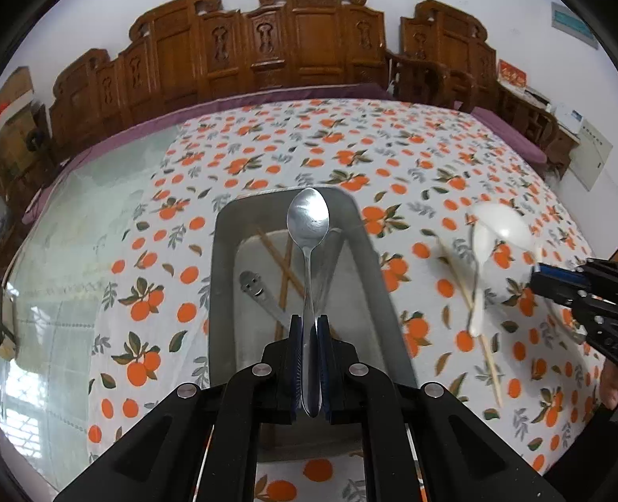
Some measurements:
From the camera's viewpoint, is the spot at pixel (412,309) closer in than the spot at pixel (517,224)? No.
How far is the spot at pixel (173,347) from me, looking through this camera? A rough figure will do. 18cm.
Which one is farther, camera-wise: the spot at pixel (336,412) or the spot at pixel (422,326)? The spot at pixel (422,326).
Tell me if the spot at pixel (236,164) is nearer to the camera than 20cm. No.
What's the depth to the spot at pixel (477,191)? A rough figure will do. 31cm.
